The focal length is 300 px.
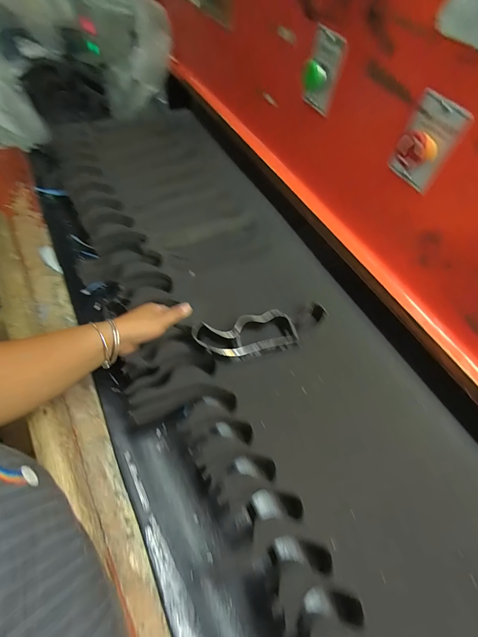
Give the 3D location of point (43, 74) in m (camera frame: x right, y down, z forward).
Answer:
(-0.496, -0.614, 0.817)

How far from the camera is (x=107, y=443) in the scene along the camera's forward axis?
44.4 centimetres

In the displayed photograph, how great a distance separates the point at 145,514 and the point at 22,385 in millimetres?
227

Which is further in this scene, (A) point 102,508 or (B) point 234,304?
(B) point 234,304

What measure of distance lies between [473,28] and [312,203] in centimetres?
30.1

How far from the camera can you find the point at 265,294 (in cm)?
61.5

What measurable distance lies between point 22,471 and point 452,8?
58.1 cm

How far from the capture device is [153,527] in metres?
0.385

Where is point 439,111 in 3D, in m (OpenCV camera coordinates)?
(0.230, -0.235, 0.356)

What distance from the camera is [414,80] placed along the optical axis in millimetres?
398

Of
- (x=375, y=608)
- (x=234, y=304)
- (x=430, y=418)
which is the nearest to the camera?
(x=375, y=608)

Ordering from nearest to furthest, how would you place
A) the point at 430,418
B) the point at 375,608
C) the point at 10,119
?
the point at 375,608, the point at 430,418, the point at 10,119

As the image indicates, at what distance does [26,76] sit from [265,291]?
2.812 ft

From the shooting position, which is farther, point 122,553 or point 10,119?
point 10,119

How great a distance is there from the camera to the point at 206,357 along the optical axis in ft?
1.503

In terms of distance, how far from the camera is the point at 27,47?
75.8 centimetres

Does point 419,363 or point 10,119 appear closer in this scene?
point 419,363

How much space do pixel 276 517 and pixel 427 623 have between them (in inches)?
8.22

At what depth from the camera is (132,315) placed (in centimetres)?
45.7

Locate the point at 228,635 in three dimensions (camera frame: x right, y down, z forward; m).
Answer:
(-0.013, 0.378, 0.339)

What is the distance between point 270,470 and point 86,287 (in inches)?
18.65

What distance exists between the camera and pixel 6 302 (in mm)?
506

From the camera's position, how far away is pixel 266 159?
0.600 metres
